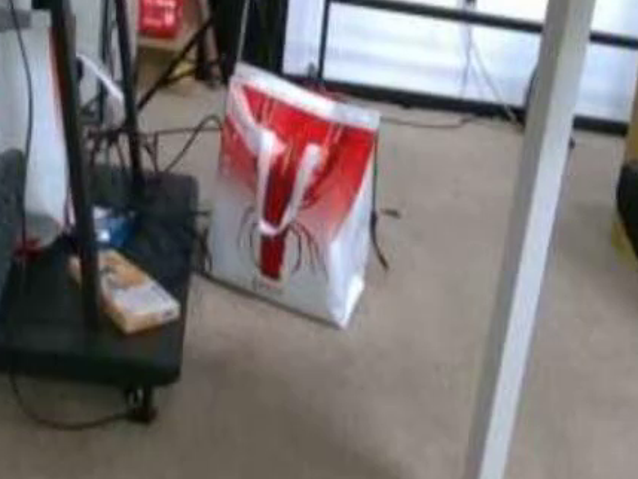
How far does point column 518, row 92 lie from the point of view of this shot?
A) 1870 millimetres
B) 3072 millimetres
B
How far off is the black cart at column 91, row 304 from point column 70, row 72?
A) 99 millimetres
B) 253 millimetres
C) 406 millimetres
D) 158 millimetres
B
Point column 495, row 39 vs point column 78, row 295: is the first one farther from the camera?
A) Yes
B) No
A
